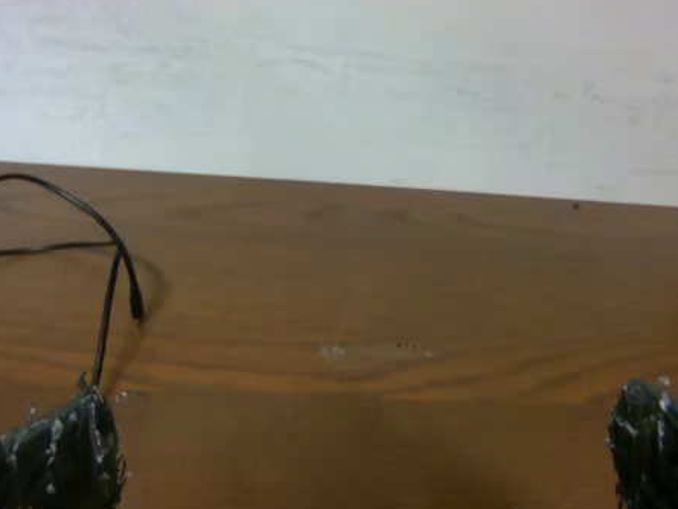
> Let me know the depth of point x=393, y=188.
62.2 centimetres
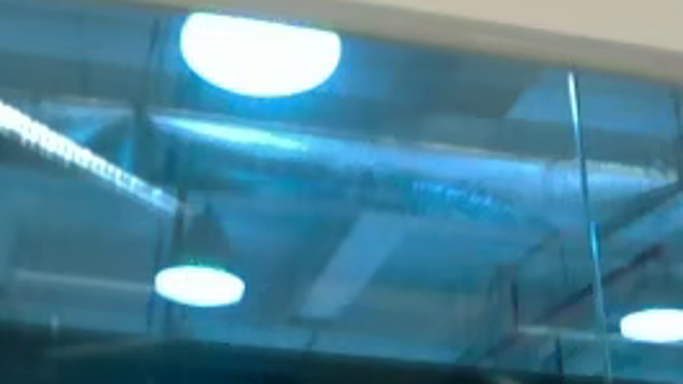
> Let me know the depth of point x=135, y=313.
249.1 centimetres
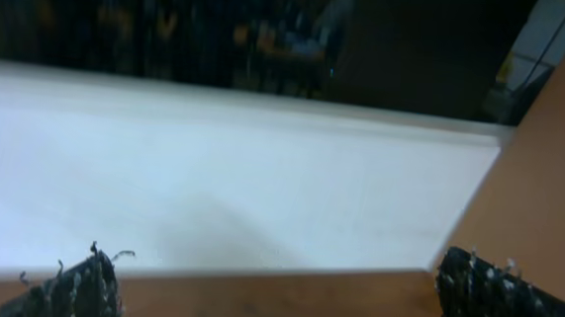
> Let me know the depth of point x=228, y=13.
45.9 centimetres
